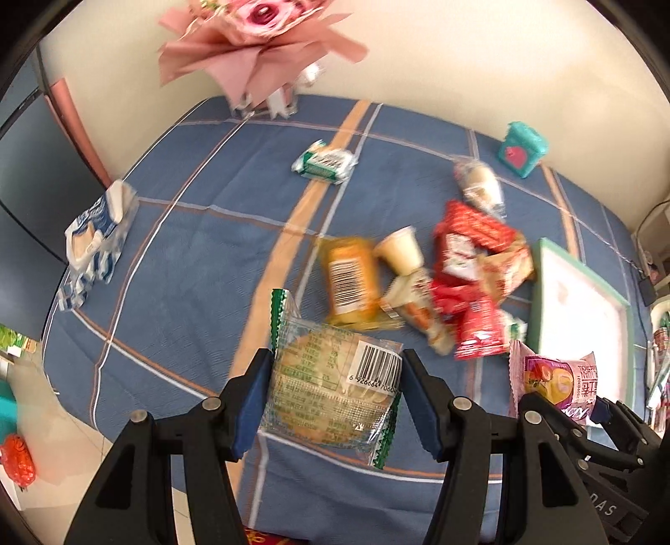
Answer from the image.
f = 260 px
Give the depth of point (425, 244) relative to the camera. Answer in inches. 11 inches
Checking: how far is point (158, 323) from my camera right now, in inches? 9 inches
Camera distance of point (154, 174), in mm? 347 millimeters
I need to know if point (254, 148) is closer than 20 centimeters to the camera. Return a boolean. False
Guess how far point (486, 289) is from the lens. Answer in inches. 10 inches
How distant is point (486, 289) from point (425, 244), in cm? 9 centimeters
